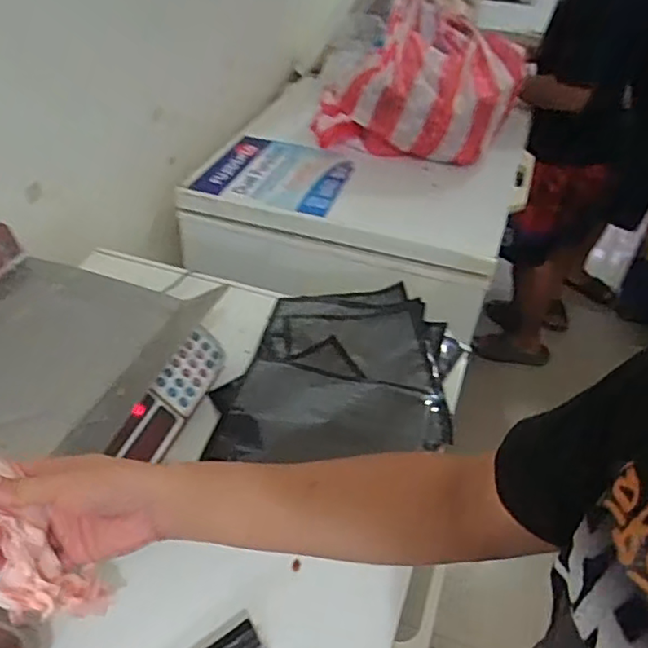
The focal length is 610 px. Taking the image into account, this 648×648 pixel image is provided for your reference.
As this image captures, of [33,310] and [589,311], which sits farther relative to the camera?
[589,311]

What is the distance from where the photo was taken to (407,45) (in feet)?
3.982

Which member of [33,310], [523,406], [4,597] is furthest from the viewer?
[523,406]

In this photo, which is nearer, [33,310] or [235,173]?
[33,310]

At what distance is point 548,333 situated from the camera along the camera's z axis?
2.306m

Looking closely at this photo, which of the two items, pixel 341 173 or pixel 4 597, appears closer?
pixel 4 597

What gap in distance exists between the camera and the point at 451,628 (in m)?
1.465

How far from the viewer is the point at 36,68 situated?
1.151 metres

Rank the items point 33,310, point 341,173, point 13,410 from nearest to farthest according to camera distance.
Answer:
1. point 13,410
2. point 33,310
3. point 341,173

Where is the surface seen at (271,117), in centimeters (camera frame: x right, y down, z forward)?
(-13.0, -49.5, 154.1)

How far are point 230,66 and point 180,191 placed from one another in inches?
11.73

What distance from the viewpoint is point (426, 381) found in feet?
2.706

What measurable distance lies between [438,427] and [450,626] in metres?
0.959

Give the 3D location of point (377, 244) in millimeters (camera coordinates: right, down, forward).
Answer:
(97, -143, 1152)

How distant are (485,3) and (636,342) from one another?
4.146 feet

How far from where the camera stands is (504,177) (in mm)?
1319

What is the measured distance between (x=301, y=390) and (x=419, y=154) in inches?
28.64

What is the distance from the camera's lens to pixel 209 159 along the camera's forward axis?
1.439 m

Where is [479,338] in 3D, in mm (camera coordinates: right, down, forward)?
(567, 61, 2277)

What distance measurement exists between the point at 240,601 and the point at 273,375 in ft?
1.053

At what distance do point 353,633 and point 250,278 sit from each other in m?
0.855

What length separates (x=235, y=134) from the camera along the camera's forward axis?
1.481 meters

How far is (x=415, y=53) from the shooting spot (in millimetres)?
1241
